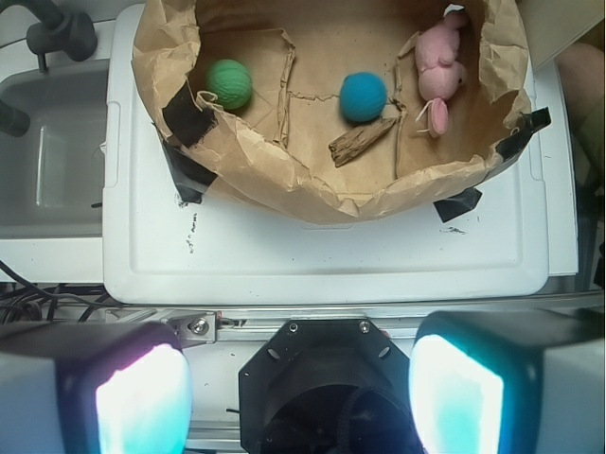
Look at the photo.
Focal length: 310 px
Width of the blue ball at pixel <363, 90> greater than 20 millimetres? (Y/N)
Y.
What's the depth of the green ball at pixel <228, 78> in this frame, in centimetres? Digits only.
26.3
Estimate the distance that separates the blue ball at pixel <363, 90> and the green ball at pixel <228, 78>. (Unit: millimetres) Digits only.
114
